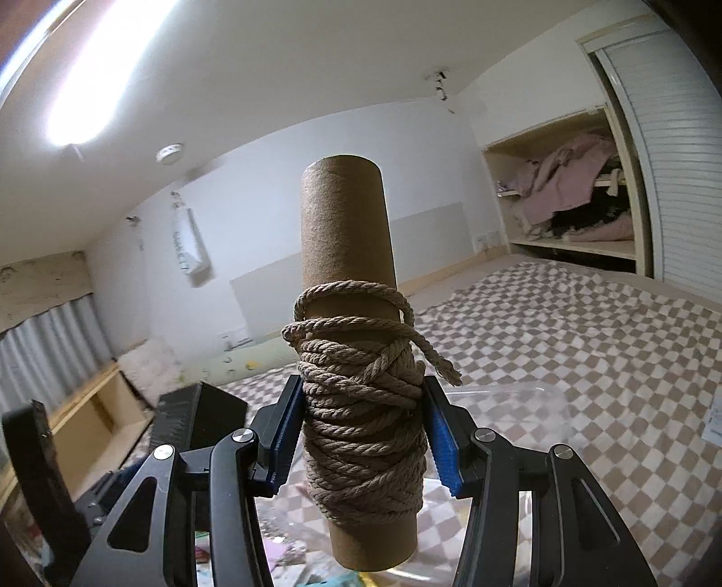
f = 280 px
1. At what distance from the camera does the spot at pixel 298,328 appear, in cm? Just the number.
10.5
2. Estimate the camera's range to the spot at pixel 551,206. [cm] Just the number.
89.1
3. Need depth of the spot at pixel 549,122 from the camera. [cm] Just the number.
68.8
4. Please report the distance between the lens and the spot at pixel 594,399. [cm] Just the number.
40.4
